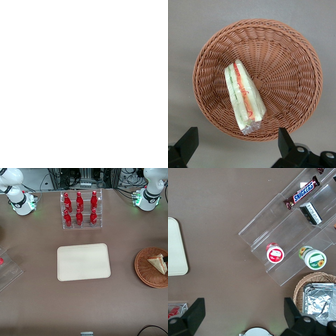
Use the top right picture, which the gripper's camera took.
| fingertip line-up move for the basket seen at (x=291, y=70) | Right 114mm, up 62mm. |
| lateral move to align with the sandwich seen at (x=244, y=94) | Right 2mm. |
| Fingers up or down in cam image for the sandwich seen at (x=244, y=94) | Up. |
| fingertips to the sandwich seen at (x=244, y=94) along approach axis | 114mm. |
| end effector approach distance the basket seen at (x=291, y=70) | 179mm. |
